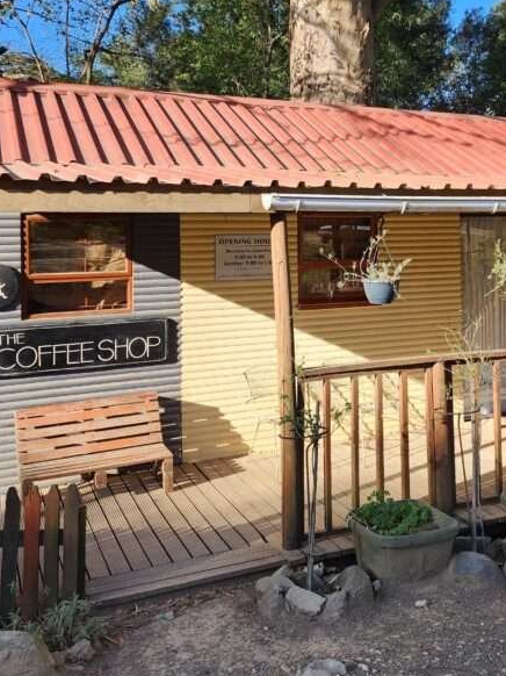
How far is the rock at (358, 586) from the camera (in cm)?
450.4
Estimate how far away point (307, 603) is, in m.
4.36
